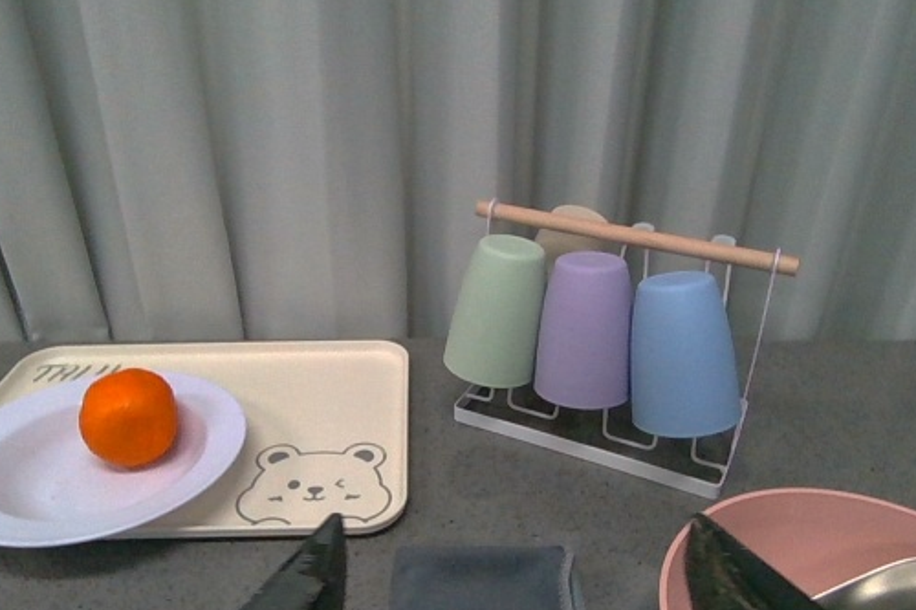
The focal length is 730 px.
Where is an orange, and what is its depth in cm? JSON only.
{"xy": [130, 405], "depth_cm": 55.3}
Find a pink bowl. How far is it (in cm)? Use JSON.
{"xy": [821, 537], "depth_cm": 42.3}
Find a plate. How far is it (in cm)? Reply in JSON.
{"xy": [15, 482], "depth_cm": 56.0}
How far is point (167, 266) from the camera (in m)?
0.732
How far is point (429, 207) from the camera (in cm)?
74.8
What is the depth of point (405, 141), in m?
0.717
